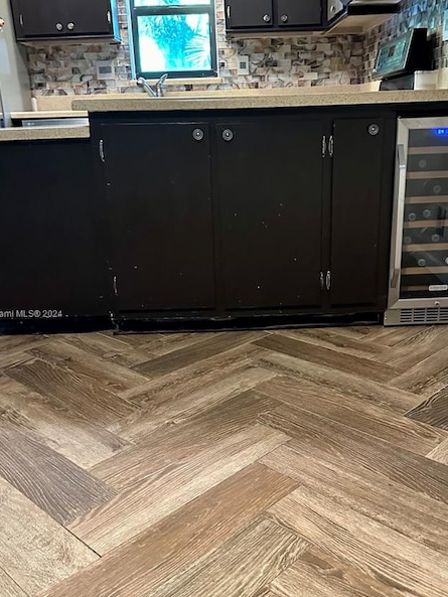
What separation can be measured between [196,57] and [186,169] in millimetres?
2277

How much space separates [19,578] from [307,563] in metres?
0.56

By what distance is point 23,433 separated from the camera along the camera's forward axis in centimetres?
162

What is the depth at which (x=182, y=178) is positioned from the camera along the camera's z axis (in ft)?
6.99

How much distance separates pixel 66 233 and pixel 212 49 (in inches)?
93.8

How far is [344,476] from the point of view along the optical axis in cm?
131

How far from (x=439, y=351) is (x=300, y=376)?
55 centimetres

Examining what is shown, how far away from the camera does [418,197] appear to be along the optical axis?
2164mm

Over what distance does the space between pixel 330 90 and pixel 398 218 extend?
2127mm

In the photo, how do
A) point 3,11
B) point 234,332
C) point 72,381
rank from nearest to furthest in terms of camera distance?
1. point 72,381
2. point 234,332
3. point 3,11

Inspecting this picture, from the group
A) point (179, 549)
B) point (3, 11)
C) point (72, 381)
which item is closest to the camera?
point (179, 549)

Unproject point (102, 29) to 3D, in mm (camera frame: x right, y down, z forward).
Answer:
(-821, -1822, 3879)

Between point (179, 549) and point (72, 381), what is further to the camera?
point (72, 381)

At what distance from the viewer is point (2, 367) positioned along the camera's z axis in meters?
2.09

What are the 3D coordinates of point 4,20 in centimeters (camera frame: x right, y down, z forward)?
(-146, -185, 385)

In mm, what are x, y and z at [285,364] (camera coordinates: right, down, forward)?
(219, 236, 1961)

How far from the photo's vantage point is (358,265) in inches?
86.4

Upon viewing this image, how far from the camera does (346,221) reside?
215cm

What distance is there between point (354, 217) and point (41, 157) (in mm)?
1218

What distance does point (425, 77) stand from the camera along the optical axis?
8.78ft

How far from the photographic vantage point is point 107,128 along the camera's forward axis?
6.86 feet

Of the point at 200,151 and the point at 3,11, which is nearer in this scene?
the point at 200,151

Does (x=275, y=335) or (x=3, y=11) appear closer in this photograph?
(x=275, y=335)
